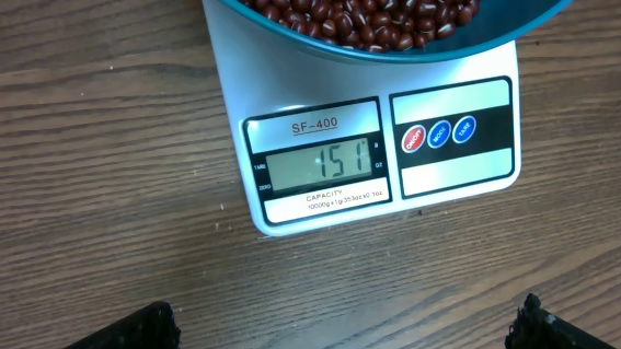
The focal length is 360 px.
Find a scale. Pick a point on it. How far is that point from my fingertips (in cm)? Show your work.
Where the fingertips would meet: pixel (349, 323), depth ≈ 9.5 cm
Scale: pixel (370, 140), depth ≈ 18.5 cm
Ahead = object depth − fingertip depth = 18.5 − 9.5 = 9.0 cm
Right of the fingertips ≈ 1.0 cm
Down from the fingertips ≈ -6.3 cm
Total distance = √(ahead² + right² + down²) = √(9.0² + 1.0² + (-6.3)²) = 11.0 cm
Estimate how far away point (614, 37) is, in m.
0.22
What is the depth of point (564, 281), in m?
0.24
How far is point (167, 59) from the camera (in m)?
0.18
